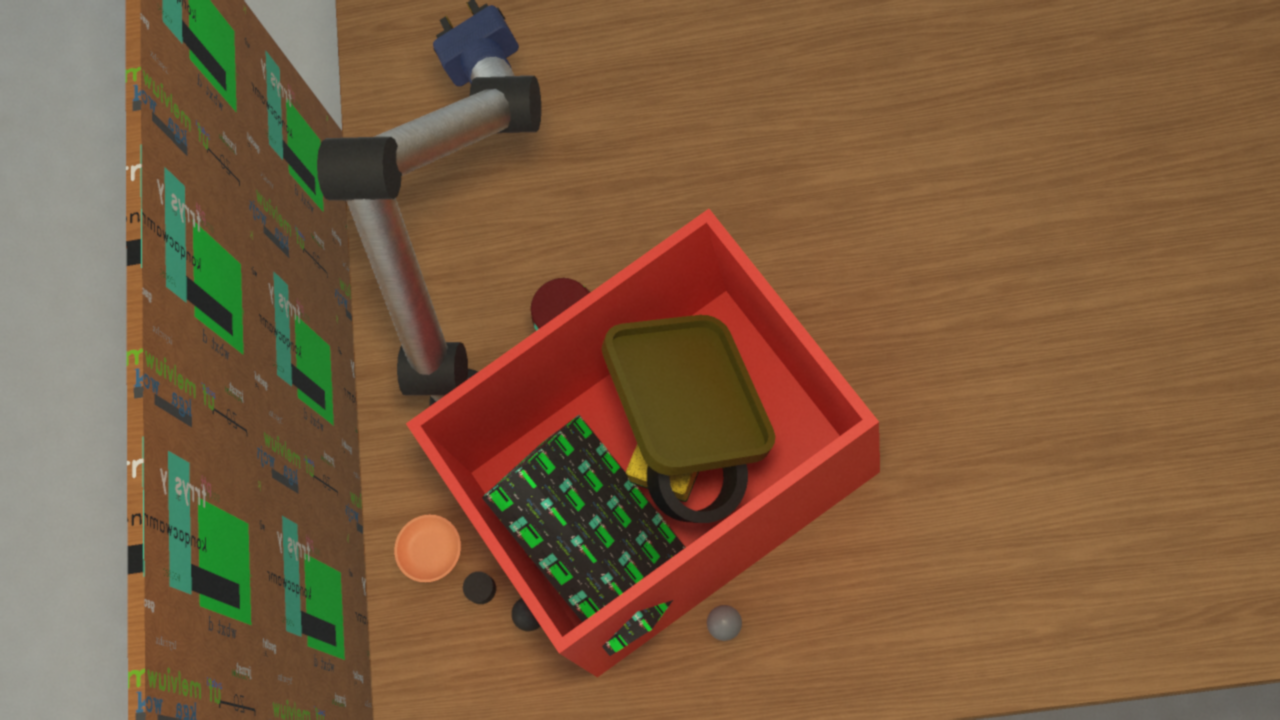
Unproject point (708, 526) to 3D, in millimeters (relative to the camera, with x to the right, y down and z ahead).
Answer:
(79, 193, 1824)

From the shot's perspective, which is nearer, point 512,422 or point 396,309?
point 396,309

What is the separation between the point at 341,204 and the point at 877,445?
1.37 meters

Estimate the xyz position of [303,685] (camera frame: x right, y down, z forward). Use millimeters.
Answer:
(-473, 458, 2219)

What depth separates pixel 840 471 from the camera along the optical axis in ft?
5.54

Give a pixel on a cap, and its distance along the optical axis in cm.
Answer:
(479, 587), 182.7 cm

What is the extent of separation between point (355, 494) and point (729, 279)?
1009mm

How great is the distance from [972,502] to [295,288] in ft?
3.79

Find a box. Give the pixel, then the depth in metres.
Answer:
[585,525], 1.663 metres

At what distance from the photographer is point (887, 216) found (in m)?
1.91

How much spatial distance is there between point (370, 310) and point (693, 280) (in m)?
0.43

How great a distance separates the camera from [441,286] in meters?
1.97

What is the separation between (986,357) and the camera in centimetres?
183.8

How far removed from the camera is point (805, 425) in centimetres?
184.3

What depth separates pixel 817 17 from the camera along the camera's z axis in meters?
2.00

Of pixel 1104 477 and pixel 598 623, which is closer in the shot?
pixel 598 623

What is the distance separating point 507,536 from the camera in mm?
1773

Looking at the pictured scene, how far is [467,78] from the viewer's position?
1.80 metres

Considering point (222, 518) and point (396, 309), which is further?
point (222, 518)
